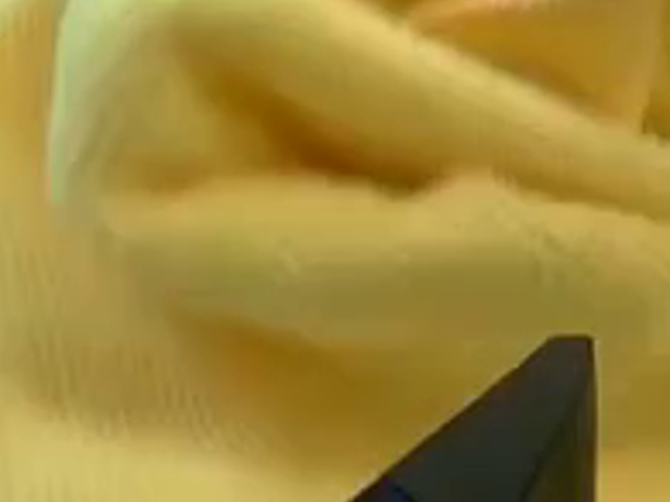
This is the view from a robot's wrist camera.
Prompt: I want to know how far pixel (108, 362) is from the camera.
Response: Roughly 159 mm

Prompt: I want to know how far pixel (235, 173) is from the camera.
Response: Roughly 145 mm

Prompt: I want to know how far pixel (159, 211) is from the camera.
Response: Roughly 143 mm

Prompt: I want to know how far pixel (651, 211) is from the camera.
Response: Roughly 148 mm

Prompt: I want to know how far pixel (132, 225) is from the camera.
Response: Roughly 143 mm

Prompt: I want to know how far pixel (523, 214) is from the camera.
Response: Roughly 141 mm

